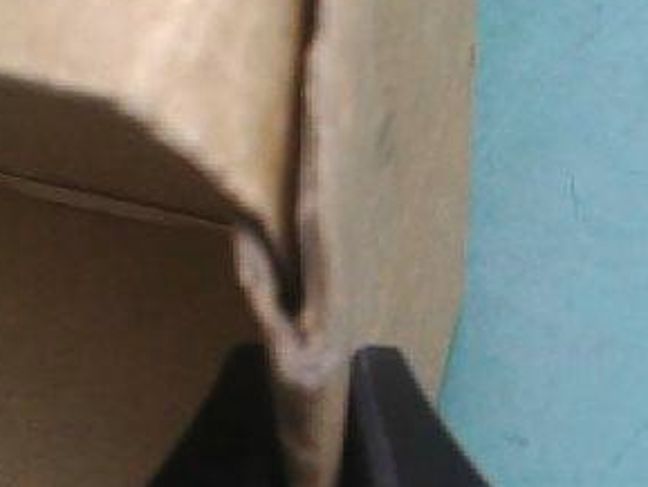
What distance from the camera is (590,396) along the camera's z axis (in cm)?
27.6

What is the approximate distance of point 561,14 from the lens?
30.7 cm

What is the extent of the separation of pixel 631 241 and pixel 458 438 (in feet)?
0.220

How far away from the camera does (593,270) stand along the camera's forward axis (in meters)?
0.285

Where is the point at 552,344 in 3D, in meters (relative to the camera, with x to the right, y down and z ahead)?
(0.057, 0.025, 0.280)

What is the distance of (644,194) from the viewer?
0.951ft

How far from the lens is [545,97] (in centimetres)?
29.9

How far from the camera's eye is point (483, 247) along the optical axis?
289mm

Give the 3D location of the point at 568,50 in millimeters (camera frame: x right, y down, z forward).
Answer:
(67, -53, 303)

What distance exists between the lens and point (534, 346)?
11.04 inches

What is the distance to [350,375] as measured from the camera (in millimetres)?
110

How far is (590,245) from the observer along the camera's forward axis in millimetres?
287

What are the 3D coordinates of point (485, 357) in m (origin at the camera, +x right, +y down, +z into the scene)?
(0.040, 0.028, 0.281)
